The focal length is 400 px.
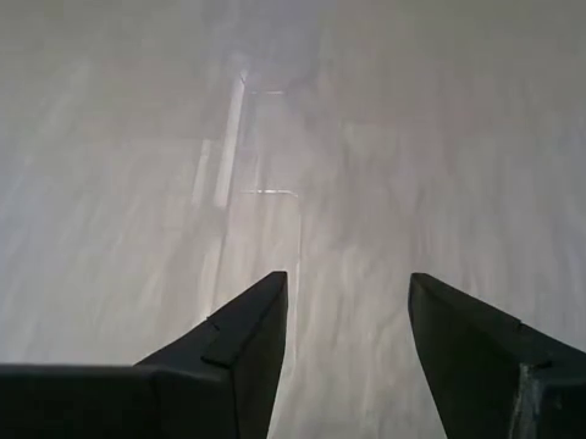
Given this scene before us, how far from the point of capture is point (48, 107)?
0.787ft

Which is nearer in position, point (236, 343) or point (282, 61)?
point (236, 343)

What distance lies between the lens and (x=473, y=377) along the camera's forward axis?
0.221 ft

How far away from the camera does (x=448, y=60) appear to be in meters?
0.246

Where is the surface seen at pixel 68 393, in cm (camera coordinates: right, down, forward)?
(-2.0, 1.5, 3.5)

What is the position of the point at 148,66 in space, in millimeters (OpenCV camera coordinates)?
(-93, -99, 257)

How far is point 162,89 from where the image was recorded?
24.3 cm

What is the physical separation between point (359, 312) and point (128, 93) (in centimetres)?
19.0

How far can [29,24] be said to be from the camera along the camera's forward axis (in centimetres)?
28.9

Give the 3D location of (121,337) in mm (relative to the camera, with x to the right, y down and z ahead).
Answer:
(-71, 49, 163)

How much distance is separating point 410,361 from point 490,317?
8.6 cm

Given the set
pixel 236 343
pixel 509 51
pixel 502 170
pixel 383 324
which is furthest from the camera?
pixel 509 51

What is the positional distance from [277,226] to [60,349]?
10.4cm

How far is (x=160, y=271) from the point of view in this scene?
0.584ft

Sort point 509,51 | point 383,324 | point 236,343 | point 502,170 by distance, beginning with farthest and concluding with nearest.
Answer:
point 509,51 > point 502,170 > point 383,324 > point 236,343

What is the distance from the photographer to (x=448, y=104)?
0.739 feet

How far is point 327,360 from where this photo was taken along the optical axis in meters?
0.154

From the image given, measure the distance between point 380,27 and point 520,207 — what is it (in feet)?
0.520

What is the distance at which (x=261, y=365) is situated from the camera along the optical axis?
0.252 feet

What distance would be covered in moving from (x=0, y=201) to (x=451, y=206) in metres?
0.226

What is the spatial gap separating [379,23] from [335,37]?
0.034 meters

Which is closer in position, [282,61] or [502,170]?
[502,170]

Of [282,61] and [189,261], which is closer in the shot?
[189,261]
